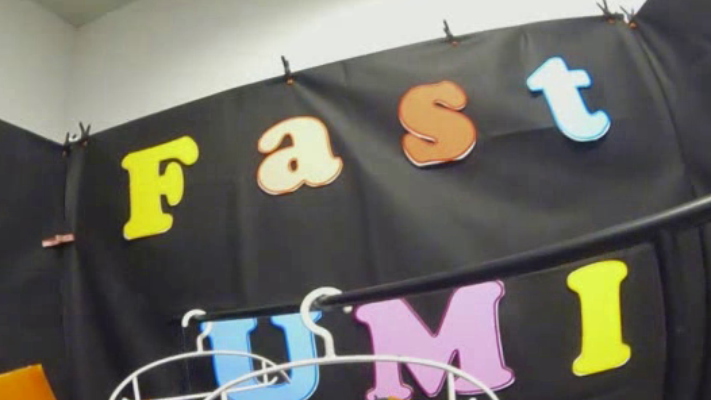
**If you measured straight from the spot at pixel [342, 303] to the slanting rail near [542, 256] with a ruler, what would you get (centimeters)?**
Approximately 23.8 cm.

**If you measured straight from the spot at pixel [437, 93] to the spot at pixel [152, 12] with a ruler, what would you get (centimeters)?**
Approximately 176.5 cm.

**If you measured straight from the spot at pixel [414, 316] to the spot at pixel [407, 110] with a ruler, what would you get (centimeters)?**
Approximately 61.5 cm.

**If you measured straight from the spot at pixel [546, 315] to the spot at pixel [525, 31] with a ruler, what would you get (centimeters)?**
Approximately 94.4 cm.

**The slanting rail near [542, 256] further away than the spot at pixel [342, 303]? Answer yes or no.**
No.

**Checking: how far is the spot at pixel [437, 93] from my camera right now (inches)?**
Approximately 46.1 in.

